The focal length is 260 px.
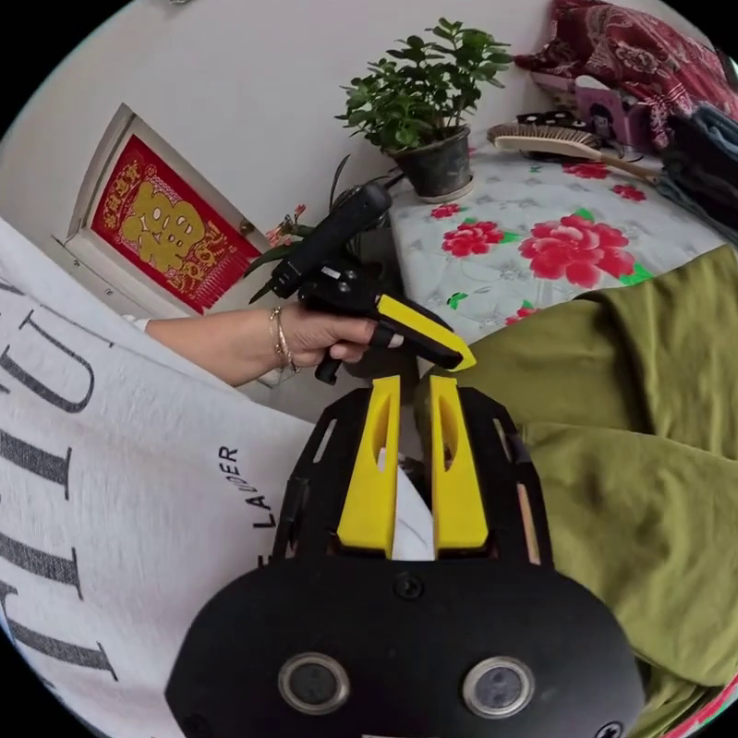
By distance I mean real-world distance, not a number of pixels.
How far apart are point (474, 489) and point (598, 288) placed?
1.494 feet

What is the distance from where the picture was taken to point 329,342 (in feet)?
0.811

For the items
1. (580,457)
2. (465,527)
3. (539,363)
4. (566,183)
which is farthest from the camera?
(566,183)

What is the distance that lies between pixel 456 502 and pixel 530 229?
0.608m

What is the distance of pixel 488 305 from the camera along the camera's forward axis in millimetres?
416

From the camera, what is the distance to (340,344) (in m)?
0.249

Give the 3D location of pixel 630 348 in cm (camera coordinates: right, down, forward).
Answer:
(32.7, -3.3, 22.1)

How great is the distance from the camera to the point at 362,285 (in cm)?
22.5

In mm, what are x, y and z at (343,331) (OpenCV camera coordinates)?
(-23, -34, 232)

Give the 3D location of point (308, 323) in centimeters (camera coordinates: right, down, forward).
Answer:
(-5.8, -4.3, 24.4)

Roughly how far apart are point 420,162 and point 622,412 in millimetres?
725

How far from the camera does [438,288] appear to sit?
19.73 inches

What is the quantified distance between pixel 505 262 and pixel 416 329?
1.174 feet

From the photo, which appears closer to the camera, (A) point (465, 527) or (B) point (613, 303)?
(A) point (465, 527)

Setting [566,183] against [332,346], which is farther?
[566,183]

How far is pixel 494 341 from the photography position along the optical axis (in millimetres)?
342

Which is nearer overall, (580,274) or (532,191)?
(580,274)

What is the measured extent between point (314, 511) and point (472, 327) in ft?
1.344

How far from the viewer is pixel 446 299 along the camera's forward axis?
0.475 meters

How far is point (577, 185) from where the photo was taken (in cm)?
43.5

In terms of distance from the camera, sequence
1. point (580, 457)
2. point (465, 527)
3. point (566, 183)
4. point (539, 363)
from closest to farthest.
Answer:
point (465, 527) → point (580, 457) → point (539, 363) → point (566, 183)

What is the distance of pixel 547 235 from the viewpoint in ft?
1.373

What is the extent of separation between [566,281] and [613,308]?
0.403ft
